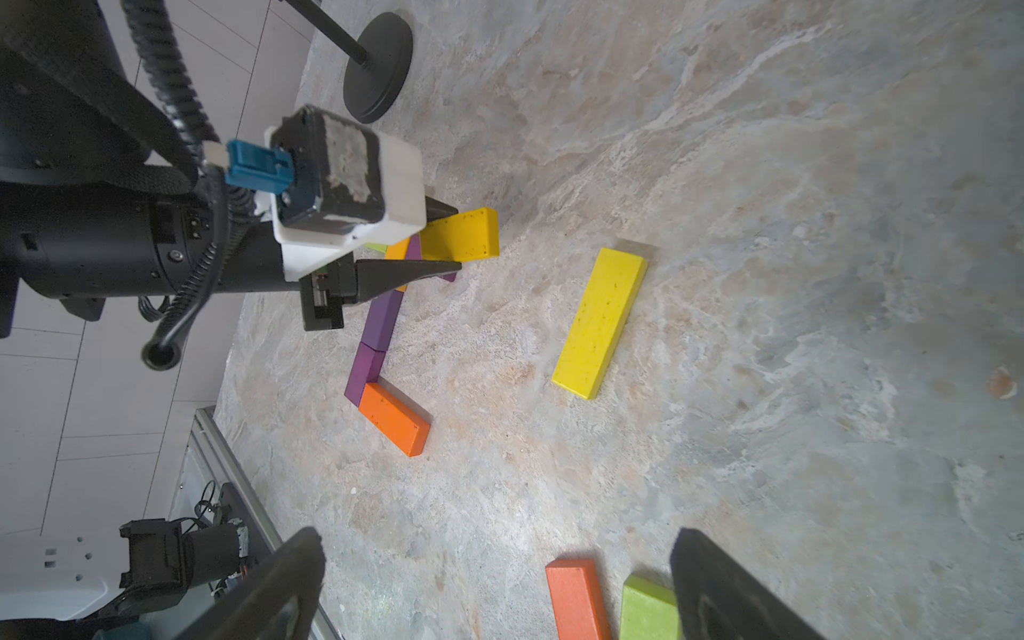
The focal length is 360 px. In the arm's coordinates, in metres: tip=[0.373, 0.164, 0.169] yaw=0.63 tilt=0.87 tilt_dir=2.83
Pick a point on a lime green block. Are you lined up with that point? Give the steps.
Lime green block: pixel (648, 621)
Going straight down, the gripper lands at: (644, 472)
Offset right in the picture ≈ 0.000 m
Offset up in the picture ≈ -0.072 m
Picture right, in the arm's axes = (cos(yaw), sin(yaw)) = (cos(0.63), sin(0.63)) = (0.808, 0.589)
Picture up, in the arm's axes = (-sin(yaw), cos(yaw)) = (-0.589, 0.808)
Move = offset right × picture right + offset up × picture up = 0.000 × (0.808, 0.589) + (-0.072) × (-0.589, 0.808) = (0.042, -0.058) m
New position = tip + move = (0.373, 0.164) + (0.042, -0.058) = (0.415, 0.106) m
Distance to move = √(0.042² + (-0.058)²) = 0.072 m
Lined up (within 0.02 m)? 0.072 ≥ 0.02, so no
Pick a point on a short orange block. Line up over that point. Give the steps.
Short orange block: pixel (407, 430)
Going straight down, the gripper lands at: (644, 472)
Offset right in the picture ≈ -0.202 m
Offset up in the picture ≈ 0.020 m
Picture right, in the arm's axes = (cos(yaw), sin(yaw)) = (cos(0.63), sin(0.63)) = (0.808, 0.589)
Picture up, in the arm's axes = (-sin(yaw), cos(yaw)) = (-0.589, 0.808)
Move = offset right × picture right + offset up × picture up = -0.202 × (0.808, 0.589) + 0.020 × (-0.589, 0.808) = (-0.175, -0.103) m
New position = tip + move = (0.373, 0.164) + (-0.175, -0.103) = (0.198, 0.061) m
Distance to move = √((-0.175)² + (-0.103)²) = 0.203 m
Lined up before moving (within 0.02 m)? 0.203 ≥ 0.02, so no
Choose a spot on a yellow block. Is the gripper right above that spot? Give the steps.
Yellow block: pixel (620, 270)
Going straight down, the gripper lands at: (644, 472)
Offset right in the picture ≈ -0.002 m
Offset up in the picture ≈ 0.118 m
Picture right, in the arm's axes = (cos(yaw), sin(yaw)) = (cos(0.63), sin(0.63)) = (0.808, 0.589)
Picture up, in the arm's axes = (-sin(yaw), cos(yaw)) = (-0.589, 0.808)
Move = offset right × picture right + offset up × picture up = -0.002 × (0.808, 0.589) + 0.118 × (-0.589, 0.808) = (-0.071, 0.094) m
New position = tip + move = (0.373, 0.164) + (-0.071, 0.094) = (0.302, 0.258) m
Distance to move = √((-0.071)² + 0.094²) = 0.118 m
Lined up (within 0.02 m)? 0.118 ≥ 0.02, so no
